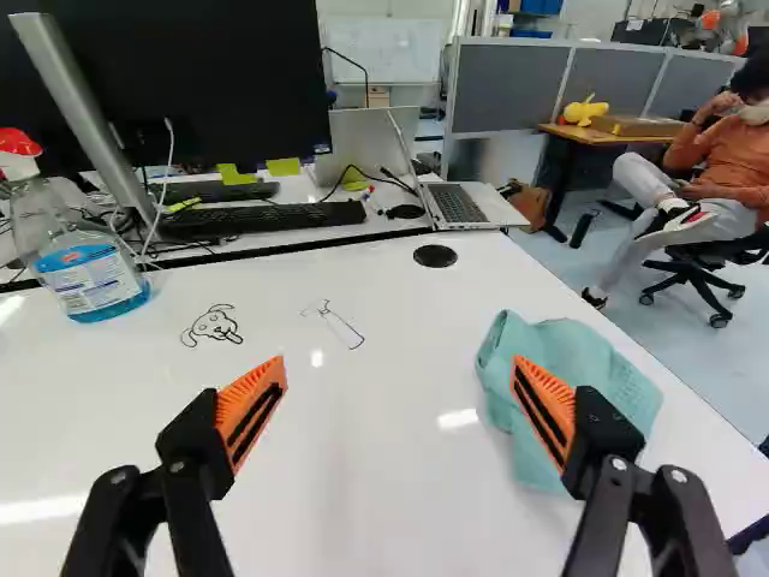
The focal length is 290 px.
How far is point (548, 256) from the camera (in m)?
2.085
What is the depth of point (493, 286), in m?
0.510
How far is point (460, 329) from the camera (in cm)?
42.9
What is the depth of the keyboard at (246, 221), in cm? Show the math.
Real span: about 44.1 cm
Opposite edges: (160, 225), (365, 216)
Apparent span = sqrt((365 - 160)^2 + (225 - 216)^2) = 205 px
Depth = focal length * real span / apparent span = 290 * 44.1 / 205 = 62.4 cm
